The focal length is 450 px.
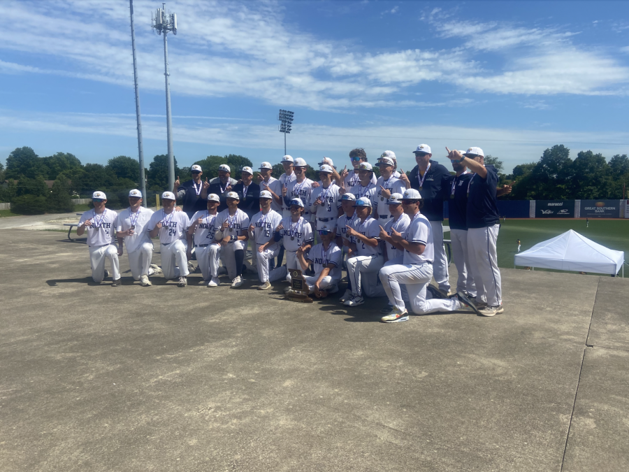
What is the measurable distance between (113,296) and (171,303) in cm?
119

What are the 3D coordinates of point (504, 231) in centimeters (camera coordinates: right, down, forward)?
(1964, -43, 4609)

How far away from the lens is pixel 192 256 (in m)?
9.05

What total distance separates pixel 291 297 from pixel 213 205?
2.52 m

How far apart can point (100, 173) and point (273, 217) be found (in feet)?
141

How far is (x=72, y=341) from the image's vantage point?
15.7 ft

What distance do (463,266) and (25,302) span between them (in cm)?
642

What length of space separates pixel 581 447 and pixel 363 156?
557 cm

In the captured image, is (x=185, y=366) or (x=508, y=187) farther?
(x=508, y=187)

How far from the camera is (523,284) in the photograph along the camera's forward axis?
750cm

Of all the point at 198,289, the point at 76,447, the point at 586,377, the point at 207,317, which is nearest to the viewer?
the point at 76,447

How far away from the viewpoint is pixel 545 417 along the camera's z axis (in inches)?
124

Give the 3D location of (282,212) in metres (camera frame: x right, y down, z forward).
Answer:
(-0.61, -0.46, 8.57)

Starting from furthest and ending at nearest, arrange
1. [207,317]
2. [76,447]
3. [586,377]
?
[207,317] > [586,377] > [76,447]

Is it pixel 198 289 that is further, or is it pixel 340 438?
pixel 198 289

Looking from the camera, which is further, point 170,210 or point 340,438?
point 170,210

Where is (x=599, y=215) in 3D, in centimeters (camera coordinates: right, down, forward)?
(3406, -251, 5325)

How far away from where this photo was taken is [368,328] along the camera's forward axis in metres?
5.21

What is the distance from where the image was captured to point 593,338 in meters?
4.78

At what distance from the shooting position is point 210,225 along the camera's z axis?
811 cm

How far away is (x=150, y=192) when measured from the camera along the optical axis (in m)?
27.9

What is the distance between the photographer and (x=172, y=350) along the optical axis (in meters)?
4.48

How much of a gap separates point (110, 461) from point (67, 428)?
1.96ft
